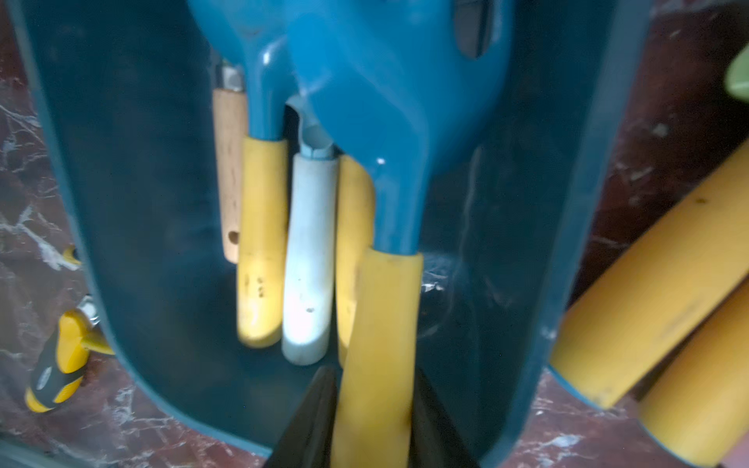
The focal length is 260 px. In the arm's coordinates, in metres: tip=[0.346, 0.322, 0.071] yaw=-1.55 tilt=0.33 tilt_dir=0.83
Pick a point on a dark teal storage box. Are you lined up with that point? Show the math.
Dark teal storage box: at (115, 59)
Going straight down, the gripper lands at: (369, 380)
Gap right in the image: about -0.101 m
Gap up in the image: about 0.106 m
Image right, in the arm's axes = (cos(yaw), sin(yaw)) = (cos(-1.55), sin(-1.55)) = (0.021, -1.000)
Image up, in the arm's axes = (-sin(yaw), cos(yaw)) = (1.000, 0.021)
Move = gap right * image right + gap up * image up = -0.101 * (0.021, -1.000) + 0.106 * (1.000, 0.021) = (0.104, 0.103) m
Target = tip + move = (0.346, 0.322) + (0.104, 0.103) = (0.450, 0.425) m
Length of the move = sqrt(0.104^2 + 0.103^2) = 0.146 m
Lined up (within 0.02 m)? 0.146 >= 0.02, so no
